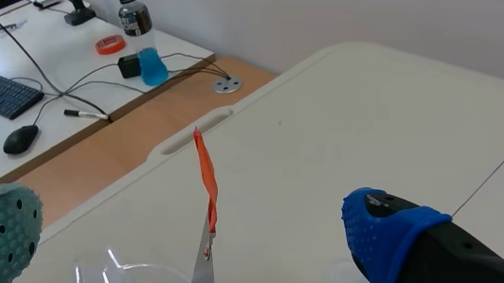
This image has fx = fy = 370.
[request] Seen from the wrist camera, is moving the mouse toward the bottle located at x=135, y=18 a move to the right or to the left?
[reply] right
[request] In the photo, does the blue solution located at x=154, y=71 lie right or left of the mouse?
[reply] right
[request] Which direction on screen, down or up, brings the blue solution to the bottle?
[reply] up
